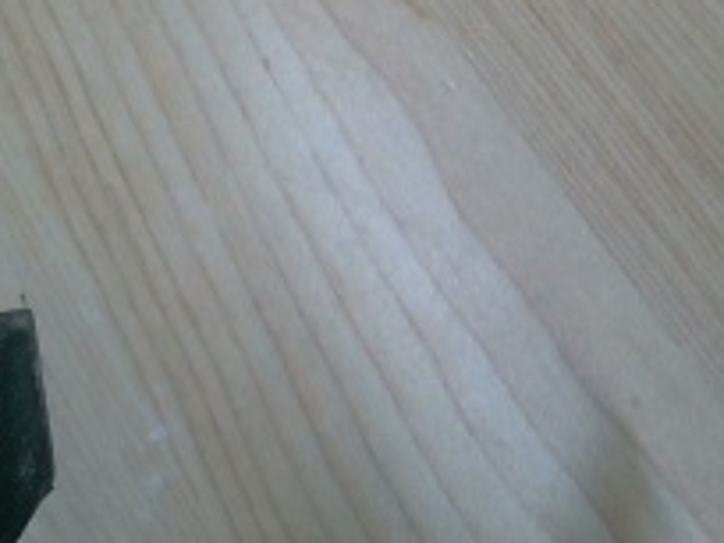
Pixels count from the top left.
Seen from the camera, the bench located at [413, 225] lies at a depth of 0.14 m.
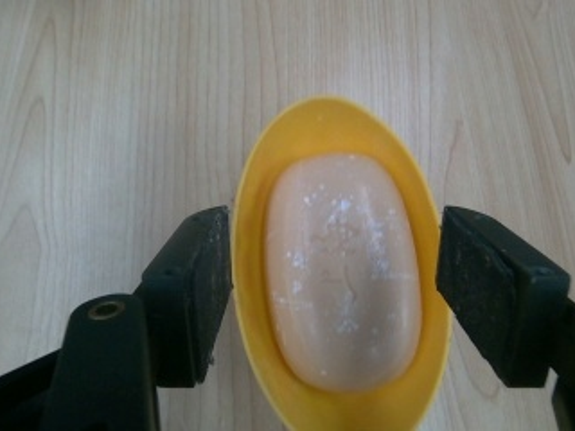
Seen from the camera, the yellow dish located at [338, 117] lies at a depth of 0.15 m.
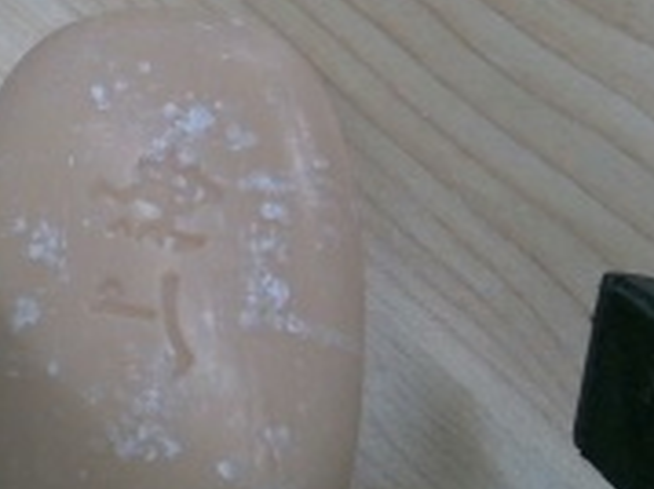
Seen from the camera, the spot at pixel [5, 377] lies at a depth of 0.09 m.
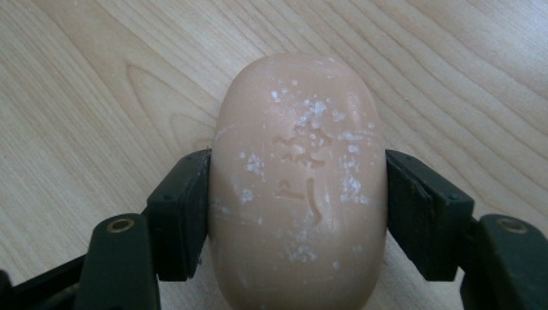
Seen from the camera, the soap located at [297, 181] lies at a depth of 0.07 m.
